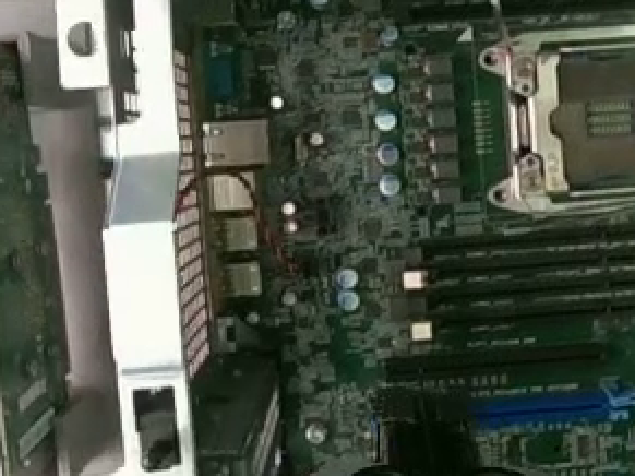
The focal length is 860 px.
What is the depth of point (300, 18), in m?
0.35
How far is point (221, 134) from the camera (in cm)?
32.4
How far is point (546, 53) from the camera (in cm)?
34.8
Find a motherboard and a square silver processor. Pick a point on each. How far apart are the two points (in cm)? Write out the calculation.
Motherboard: pixel (585, 169), depth ≈ 35.1 cm
Square silver processor: pixel (612, 129), depth ≈ 35.1 cm
Gap across the image ≈ 1.9 cm
Depth gap = 35.1 − 35.1 = 0.0 cm
Straight-line distance = √(gap across the image² + depth gap²) = √(1.9² + 0.0²) = 1.9 cm
